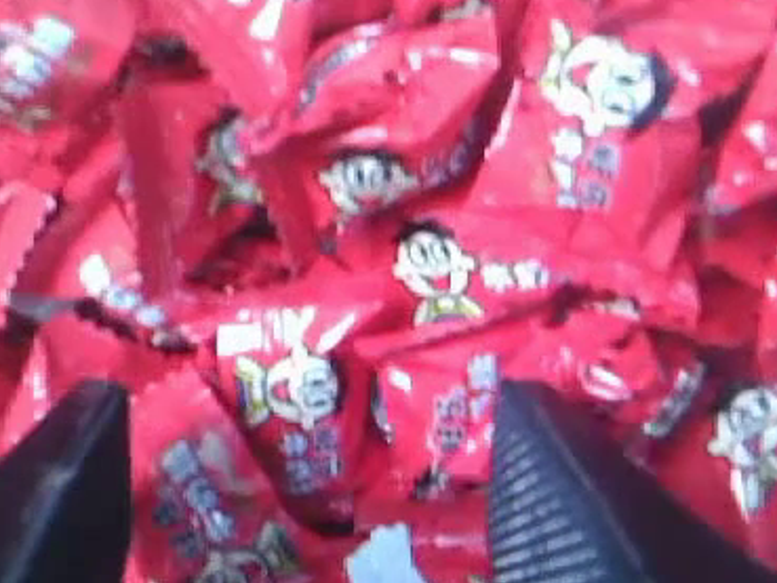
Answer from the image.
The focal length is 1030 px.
Tell me how much farther the gripper must advance to line up with the red candy at (293, 394). Don't guess: give 'can't see it' if it isn't shown.
0.6 in.
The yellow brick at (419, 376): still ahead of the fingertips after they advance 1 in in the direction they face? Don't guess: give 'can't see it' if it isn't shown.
can't see it
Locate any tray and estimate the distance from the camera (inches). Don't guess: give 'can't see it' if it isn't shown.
can't see it
